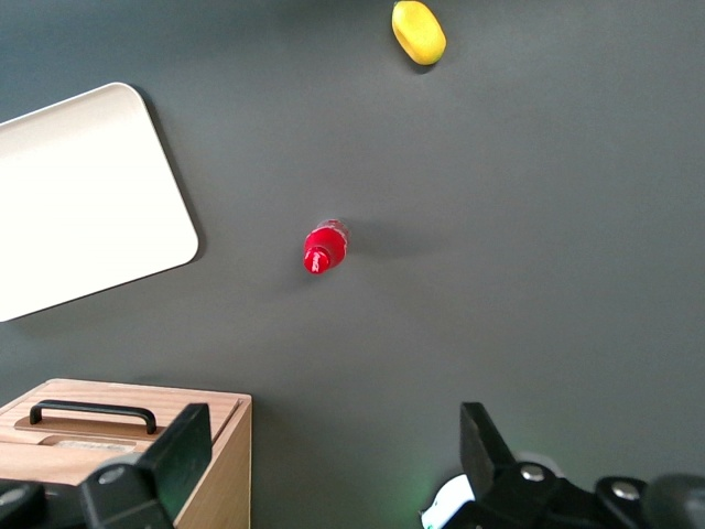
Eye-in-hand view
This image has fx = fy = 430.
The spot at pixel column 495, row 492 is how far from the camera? 9.0 centimeters.
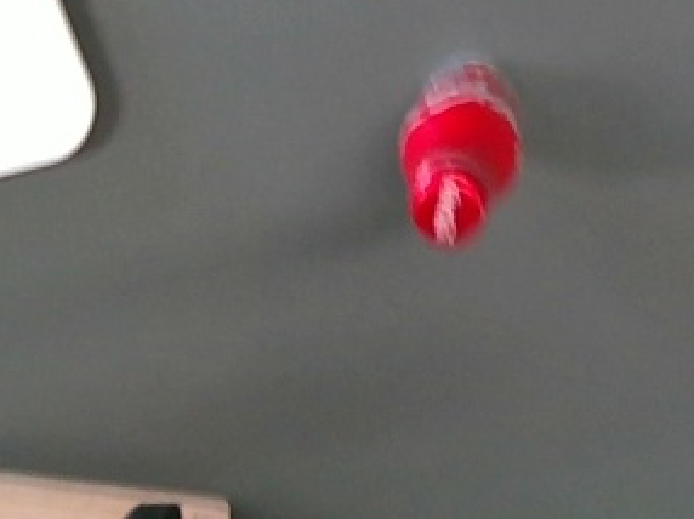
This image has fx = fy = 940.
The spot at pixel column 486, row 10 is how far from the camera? 46.3 centimeters.
